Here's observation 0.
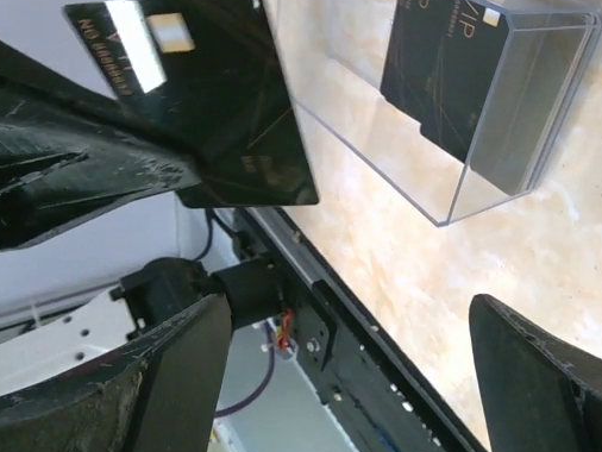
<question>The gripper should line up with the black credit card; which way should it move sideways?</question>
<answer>Left.</answer>
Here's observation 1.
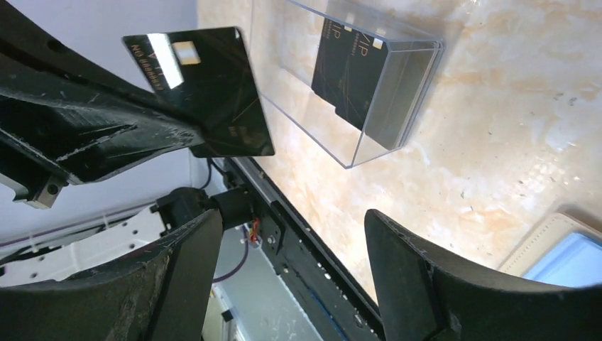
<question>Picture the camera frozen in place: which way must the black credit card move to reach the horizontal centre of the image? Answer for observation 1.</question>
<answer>Right.</answer>
